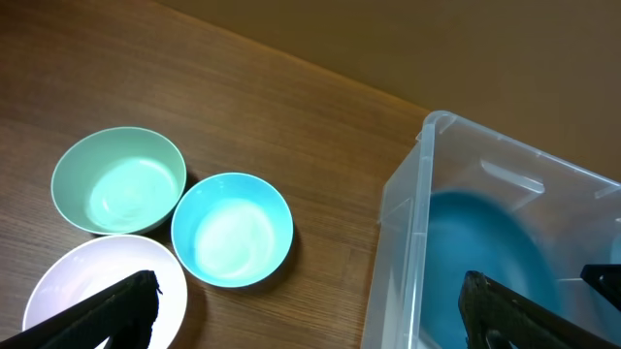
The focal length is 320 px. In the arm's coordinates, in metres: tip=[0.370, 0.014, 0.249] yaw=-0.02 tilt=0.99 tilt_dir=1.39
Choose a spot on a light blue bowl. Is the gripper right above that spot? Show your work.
Light blue bowl: pixel (231, 218)
Going straight down, the gripper lands at: (246, 331)
Offset right in the image: about -0.030 m
Offset up in the image: about 0.117 m
Image right, in the arm's axes = (cos(yaw), sin(yaw)) = (cos(-0.02), sin(-0.02)) = (1.000, -0.020)
Image up, in the arm's axes = (-sin(yaw), cos(yaw)) = (0.020, 1.000)
Move = offset right * image right + offset up * image up = -0.030 * (1.000, -0.020) + 0.117 * (0.020, 1.000) = (-0.028, 0.118) m
Goal = tip + move = (0.370, 0.014) + (-0.028, 0.118) = (0.342, 0.132) m
Distance to move = sqrt((-0.028)^2 + 0.118^2) = 0.121 m
Lined up (within 0.02 m)? 0.121 >= 0.02, so no
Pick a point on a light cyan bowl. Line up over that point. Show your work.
Light cyan bowl: pixel (119, 174)
Going straight down, the gripper lands at: (246, 331)
Offset right in the image: about -0.161 m
Offset up in the image: about 0.157 m
Image right, in the arm's axes = (cos(yaw), sin(yaw)) = (cos(-0.02), sin(-0.02)) = (1.000, -0.020)
Image up, in the arm's axes = (-sin(yaw), cos(yaw)) = (0.020, 1.000)
Move = offset right * image right + offset up * image up = -0.161 * (1.000, -0.020) + 0.157 * (0.020, 1.000) = (-0.158, 0.160) m
Goal = tip + move = (0.370, 0.014) + (-0.158, 0.160) = (0.212, 0.174) m
Distance to move = sqrt((-0.158)^2 + 0.160^2) = 0.225 m
Lined up to begin with (within 0.02 m)? 0.225 >= 0.02, so no
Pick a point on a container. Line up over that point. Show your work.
Container: pixel (561, 200)
Going straight down, the gripper lands at: (246, 331)
Offset right in the image: about 0.368 m
Offset up in the image: about 0.149 m
Image right, in the arm's axes = (cos(yaw), sin(yaw)) = (cos(-0.02), sin(-0.02)) = (1.000, -0.020)
Image up, in the arm's axes = (-sin(yaw), cos(yaw)) = (0.020, 1.000)
Move = offset right * image right + offset up * image up = 0.368 * (1.000, -0.020) + 0.149 * (0.020, 1.000) = (0.371, 0.142) m
Goal = tip + move = (0.370, 0.014) + (0.371, 0.142) = (0.741, 0.156) m
Distance to move = sqrt(0.371^2 + 0.142^2) = 0.397 m
Lined up to begin with (within 0.02 m)? 0.397 >= 0.02, so no
